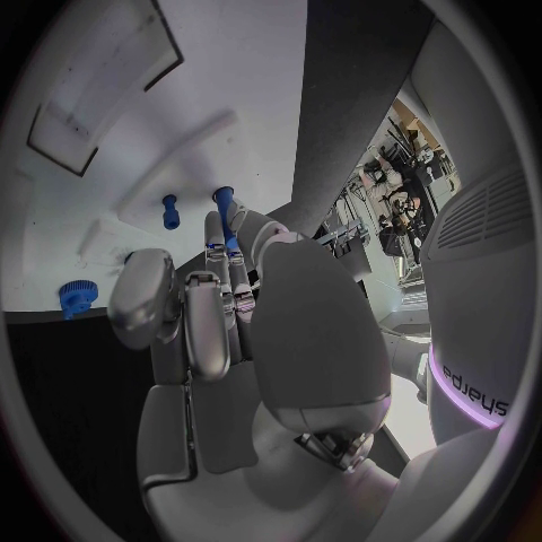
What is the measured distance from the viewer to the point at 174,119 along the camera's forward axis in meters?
0.062

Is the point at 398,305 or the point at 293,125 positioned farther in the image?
the point at 398,305

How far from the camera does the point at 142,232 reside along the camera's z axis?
12.0 centimetres

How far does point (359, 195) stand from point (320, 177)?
3094mm

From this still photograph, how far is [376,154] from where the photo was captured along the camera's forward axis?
179.8cm

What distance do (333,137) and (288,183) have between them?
7.6 centimetres

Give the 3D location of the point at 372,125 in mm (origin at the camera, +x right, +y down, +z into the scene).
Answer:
(138, -151, 136)

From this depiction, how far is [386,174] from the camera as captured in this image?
1840mm

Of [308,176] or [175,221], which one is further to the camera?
[308,176]

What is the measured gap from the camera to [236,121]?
84 mm

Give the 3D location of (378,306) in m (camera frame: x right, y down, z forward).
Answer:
(2.558, 0.669, 2.872)

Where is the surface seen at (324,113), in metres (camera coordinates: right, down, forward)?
(0.055, -0.119, 0.109)

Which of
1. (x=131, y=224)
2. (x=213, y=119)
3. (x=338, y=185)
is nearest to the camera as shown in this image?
(x=213, y=119)

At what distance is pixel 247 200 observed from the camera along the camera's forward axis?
179mm

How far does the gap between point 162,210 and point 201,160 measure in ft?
0.173

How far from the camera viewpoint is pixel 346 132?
14.0 cm

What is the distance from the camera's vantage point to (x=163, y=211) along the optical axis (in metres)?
0.114

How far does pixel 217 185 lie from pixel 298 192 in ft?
0.498

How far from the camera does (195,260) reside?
267mm

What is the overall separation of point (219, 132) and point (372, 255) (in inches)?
138.79

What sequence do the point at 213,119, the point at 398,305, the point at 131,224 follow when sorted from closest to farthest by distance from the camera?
the point at 213,119, the point at 131,224, the point at 398,305

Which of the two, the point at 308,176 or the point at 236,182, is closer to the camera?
the point at 236,182
